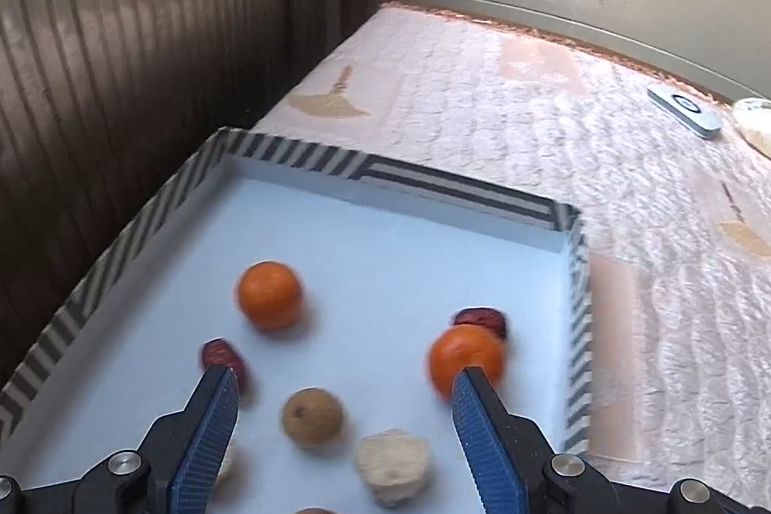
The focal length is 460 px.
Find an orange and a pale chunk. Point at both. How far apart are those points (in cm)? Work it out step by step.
Orange: pixel (269, 296), depth ≈ 20.3 cm
Pale chunk: pixel (393, 467), depth ≈ 15.5 cm
Offset in the image plane ≈ 7.8 cm
Depth offset = 20.3 − 15.5 = 4.8 cm
Total distance = √(offset in the image plane² + depth offset²) = √(7.8² + 4.8²) = 9.2 cm
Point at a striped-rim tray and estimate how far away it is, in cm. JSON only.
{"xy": [104, 287], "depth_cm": 20.4}
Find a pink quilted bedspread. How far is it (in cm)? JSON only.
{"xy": [722, 243], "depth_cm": 27.2}
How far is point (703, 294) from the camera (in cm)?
23.7
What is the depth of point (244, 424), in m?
0.19
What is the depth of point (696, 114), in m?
0.39
